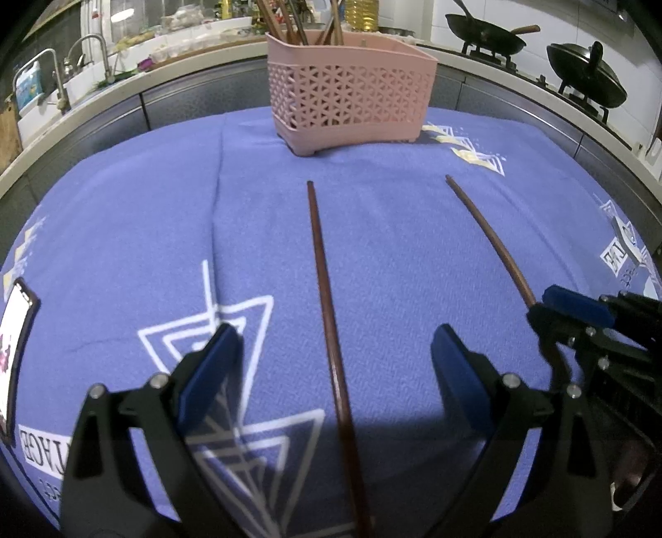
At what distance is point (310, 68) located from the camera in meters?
0.160

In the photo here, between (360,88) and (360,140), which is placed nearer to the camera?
(360,88)

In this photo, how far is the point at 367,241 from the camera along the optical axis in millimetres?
159

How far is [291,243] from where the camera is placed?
0.505ft

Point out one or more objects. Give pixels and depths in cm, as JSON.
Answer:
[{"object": "blue cloth", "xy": [123, 231], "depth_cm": 15.3}]

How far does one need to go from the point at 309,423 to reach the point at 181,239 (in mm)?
137

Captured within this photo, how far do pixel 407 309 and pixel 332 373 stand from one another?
0.173 feet

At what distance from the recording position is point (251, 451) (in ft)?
0.273

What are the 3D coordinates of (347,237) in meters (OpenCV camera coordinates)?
(0.007, -0.015, 0.160)

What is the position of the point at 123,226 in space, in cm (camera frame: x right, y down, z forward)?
(-17.6, -2.9, 15.6)

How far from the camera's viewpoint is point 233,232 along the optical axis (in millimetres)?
156

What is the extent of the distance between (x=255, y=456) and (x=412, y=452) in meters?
0.069

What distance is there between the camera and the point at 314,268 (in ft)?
0.474

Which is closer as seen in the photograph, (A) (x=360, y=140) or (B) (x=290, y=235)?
(B) (x=290, y=235)

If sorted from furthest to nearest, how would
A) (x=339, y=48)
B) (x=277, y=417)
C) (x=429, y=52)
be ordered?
1. (x=429, y=52)
2. (x=339, y=48)
3. (x=277, y=417)

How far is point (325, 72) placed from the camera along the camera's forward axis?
165 mm

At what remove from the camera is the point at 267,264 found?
14.3 cm

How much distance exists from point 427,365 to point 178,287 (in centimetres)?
14.3
